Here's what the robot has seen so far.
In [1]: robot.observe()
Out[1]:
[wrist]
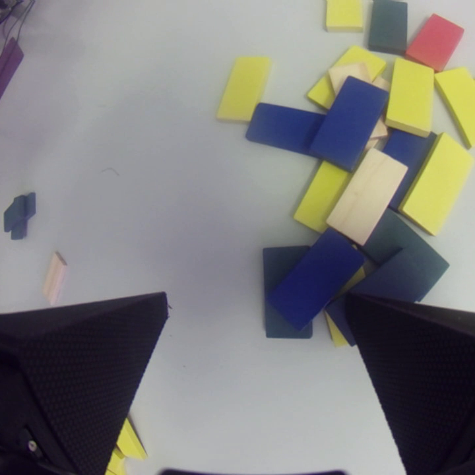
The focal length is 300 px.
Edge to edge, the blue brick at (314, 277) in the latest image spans 21 millimeters.
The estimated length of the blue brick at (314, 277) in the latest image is 43 millimeters.
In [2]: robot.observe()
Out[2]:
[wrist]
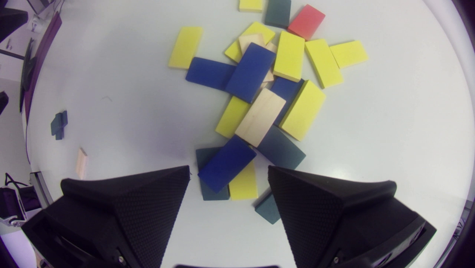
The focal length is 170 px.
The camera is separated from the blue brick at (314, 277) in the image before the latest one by 124 millimeters.
